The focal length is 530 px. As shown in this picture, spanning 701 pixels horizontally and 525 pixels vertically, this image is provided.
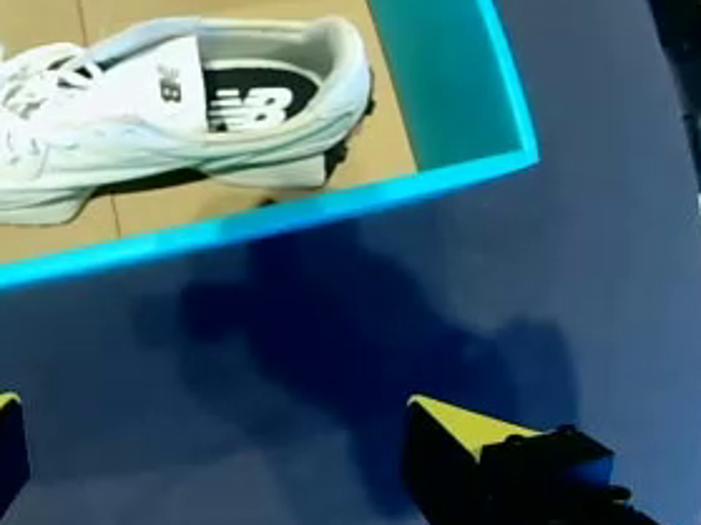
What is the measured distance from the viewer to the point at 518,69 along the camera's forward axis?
400 mm

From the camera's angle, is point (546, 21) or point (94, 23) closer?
point (94, 23)

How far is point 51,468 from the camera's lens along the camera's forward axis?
313 mm

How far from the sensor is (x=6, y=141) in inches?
8.82

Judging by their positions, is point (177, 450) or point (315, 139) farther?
point (177, 450)

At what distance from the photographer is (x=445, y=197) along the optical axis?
0.381 meters

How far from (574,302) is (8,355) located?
432 millimetres

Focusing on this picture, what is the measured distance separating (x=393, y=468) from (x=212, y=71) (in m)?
0.303

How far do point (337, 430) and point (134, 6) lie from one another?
336 millimetres

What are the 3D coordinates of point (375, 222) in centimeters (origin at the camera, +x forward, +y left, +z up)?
(36.8, -1.8, 2.7)

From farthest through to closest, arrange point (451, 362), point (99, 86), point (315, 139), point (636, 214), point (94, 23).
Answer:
point (636, 214)
point (451, 362)
point (94, 23)
point (315, 139)
point (99, 86)

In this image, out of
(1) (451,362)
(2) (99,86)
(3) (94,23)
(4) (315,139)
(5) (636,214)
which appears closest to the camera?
(2) (99,86)

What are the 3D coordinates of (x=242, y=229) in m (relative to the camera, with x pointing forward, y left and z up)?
(0.208, 0.043, 0.013)

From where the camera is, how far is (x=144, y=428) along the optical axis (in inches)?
13.00

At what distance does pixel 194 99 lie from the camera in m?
0.233

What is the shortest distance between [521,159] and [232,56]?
17.2 cm

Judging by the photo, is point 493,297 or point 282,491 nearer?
point 282,491

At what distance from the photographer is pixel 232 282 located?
34.4cm

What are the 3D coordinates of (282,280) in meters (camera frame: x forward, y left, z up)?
(0.352, 0.045, -0.012)

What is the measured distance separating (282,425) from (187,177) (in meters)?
0.182

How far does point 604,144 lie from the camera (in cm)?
42.1

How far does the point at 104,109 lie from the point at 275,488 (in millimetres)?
277

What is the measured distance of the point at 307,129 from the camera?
25.5cm
